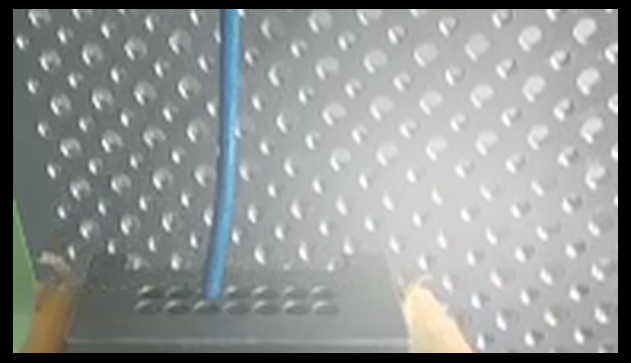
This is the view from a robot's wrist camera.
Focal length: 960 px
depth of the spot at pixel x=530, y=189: Approximately 405 millimetres.
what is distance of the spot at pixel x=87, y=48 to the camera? About 408 millimetres.
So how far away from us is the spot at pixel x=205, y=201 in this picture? That's 424 millimetres.
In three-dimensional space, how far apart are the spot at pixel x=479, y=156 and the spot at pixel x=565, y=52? Best guess: 53 millimetres.
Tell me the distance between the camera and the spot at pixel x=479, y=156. Somewhere near 403 millimetres.
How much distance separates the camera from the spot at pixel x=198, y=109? 411 millimetres from the camera.
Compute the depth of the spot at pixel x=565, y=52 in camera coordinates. The depth is 388 millimetres.
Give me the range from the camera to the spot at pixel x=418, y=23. It's roughly 389 millimetres from the lens.
